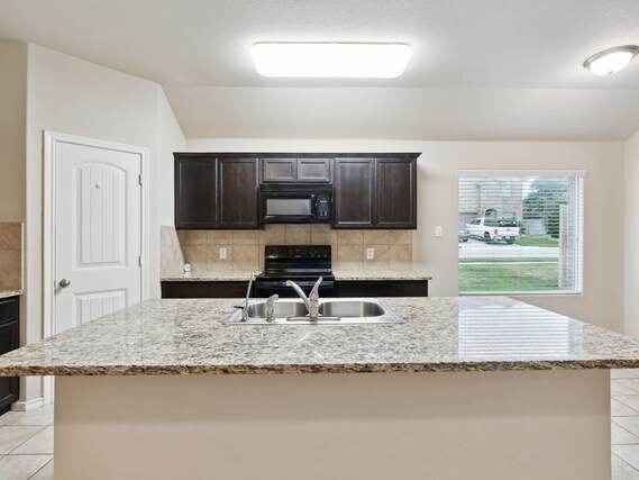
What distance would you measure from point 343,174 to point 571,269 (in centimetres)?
283

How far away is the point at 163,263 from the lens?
3.44 metres

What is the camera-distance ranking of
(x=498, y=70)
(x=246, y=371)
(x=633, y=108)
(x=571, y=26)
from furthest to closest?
(x=633, y=108), (x=498, y=70), (x=571, y=26), (x=246, y=371)

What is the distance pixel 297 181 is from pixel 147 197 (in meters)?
1.38

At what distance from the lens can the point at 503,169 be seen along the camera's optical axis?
404 cm

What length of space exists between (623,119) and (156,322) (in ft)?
15.3

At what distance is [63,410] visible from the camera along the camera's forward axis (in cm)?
128

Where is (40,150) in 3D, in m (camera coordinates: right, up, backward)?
(-2.06, 0.67, -2.75)

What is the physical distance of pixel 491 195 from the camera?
408 cm

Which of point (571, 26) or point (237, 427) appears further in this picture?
point (571, 26)

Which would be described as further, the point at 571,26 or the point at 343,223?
the point at 343,223

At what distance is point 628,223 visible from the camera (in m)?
4.03

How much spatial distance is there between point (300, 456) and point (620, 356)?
3.62 feet

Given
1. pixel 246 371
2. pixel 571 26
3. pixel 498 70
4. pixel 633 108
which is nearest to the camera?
pixel 246 371

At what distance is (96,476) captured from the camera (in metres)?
1.27

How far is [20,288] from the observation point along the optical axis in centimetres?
268

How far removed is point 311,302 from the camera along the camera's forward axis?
177 cm

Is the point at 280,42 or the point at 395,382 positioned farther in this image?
the point at 280,42

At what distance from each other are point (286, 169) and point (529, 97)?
244cm

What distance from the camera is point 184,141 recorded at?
3.96m

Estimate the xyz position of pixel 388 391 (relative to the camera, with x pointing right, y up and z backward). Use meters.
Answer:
(0.24, -0.53, -1.30)

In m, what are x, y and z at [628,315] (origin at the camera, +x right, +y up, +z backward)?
(3.41, -0.83, -4.03)

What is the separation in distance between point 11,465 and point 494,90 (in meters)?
4.50
